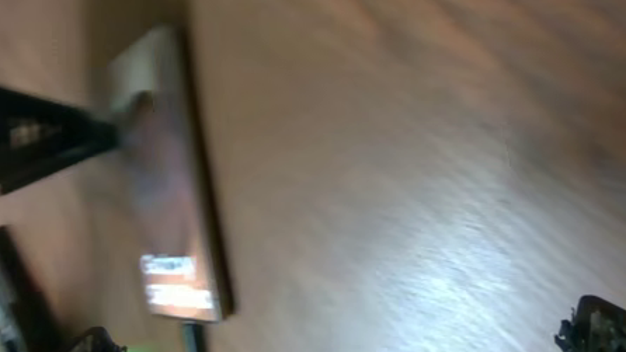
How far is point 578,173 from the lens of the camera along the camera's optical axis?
0.410 ft

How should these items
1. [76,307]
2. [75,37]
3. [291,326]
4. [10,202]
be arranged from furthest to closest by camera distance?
[10,202] > [76,307] > [75,37] > [291,326]

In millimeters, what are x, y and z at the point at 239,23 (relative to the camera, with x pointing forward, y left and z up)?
(211, 34, 70)

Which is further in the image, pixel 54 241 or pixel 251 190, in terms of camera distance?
pixel 54 241

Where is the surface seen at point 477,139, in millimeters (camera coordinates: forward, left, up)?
(143, -53, 12)

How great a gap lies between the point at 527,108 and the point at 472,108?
0.055ft

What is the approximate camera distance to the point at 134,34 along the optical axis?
0.901 ft

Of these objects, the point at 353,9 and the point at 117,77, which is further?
the point at 117,77

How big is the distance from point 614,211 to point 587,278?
0.021 meters

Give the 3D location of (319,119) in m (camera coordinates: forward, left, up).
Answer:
(0.186, -0.003, 0.023)

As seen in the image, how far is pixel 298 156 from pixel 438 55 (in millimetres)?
74

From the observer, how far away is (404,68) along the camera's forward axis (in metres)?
0.158

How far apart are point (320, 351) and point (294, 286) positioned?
0.030 metres

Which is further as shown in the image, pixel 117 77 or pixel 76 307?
pixel 76 307

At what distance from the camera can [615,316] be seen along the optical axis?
0.258 feet

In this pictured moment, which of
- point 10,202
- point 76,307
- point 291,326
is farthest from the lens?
point 10,202

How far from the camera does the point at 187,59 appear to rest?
24.1cm

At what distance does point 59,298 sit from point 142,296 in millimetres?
157

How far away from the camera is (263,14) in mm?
201

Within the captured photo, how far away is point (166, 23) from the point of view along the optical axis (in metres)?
0.251

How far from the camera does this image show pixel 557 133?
128 millimetres

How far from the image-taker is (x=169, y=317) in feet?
0.917

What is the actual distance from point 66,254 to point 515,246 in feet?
1.204
